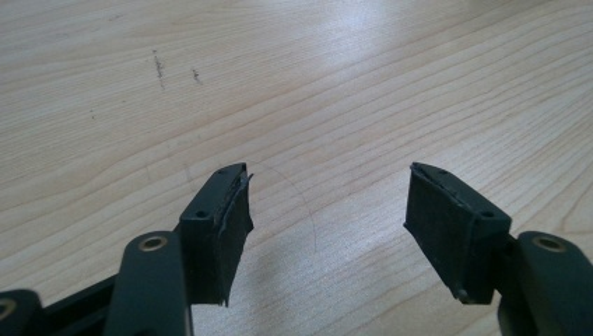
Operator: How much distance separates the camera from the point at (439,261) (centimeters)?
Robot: roughly 8.3 centimeters
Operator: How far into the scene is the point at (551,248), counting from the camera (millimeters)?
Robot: roughly 63 millimeters
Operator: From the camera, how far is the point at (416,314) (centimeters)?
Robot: roughly 11.5 centimeters
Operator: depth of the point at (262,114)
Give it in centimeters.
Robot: roughly 17.2 centimeters
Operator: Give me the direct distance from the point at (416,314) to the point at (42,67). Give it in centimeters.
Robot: roughly 26.3 centimeters
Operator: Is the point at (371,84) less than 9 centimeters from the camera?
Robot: nope
